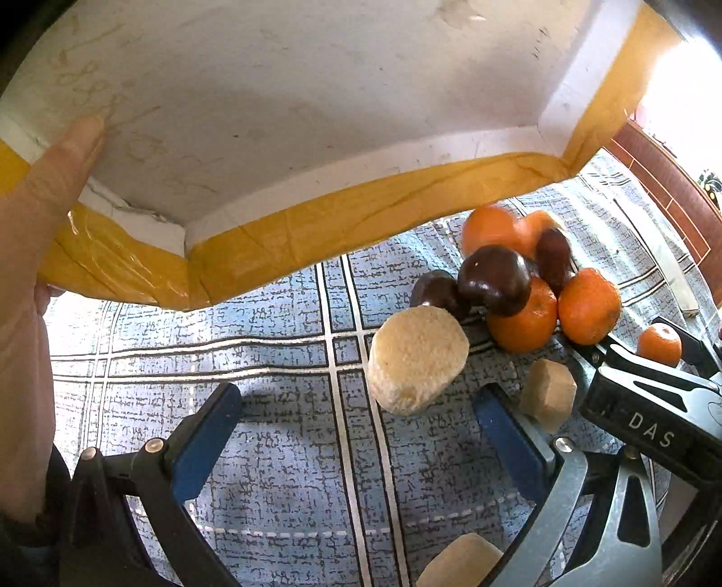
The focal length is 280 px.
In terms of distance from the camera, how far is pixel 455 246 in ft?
0.51

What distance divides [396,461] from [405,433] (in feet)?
0.04

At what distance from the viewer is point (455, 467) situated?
0.09m

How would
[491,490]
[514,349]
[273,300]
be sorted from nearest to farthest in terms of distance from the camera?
[491,490] → [514,349] → [273,300]

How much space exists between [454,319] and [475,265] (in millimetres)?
21

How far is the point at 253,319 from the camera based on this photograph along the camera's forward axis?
5.15 inches

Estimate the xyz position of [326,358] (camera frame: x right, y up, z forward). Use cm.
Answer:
(-1.5, -2.4, 12.1)

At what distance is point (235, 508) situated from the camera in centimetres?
8.2

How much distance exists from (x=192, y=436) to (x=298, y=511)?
0.05 metres

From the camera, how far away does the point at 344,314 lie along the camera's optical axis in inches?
5.23

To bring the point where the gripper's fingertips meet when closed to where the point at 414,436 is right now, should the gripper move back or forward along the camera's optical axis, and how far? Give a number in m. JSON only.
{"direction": "back", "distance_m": 0.030}

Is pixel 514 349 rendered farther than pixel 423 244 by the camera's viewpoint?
No

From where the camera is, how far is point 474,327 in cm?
12.7

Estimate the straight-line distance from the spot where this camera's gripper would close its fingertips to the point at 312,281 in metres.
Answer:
0.05

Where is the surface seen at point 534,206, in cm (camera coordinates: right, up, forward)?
(14.2, 8.0, 18.4)

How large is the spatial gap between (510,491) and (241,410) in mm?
119

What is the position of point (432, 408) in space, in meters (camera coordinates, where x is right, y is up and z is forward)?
(0.031, -0.044, 0.108)

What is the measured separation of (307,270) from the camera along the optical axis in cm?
14.8

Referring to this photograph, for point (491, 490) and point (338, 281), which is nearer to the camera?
point (491, 490)

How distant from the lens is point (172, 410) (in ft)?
0.34

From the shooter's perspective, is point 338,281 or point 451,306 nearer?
point 451,306

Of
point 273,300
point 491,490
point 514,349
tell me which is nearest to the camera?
point 491,490

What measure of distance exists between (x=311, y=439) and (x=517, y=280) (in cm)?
10.0

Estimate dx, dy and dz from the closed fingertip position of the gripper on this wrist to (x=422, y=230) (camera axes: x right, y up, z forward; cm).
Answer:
(3.9, 8.1, 3.4)

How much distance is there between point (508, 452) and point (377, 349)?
0.06 metres

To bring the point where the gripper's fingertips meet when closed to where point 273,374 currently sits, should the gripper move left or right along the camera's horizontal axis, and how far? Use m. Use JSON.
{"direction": "left", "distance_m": 0.038}

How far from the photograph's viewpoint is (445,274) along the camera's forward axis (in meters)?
0.11
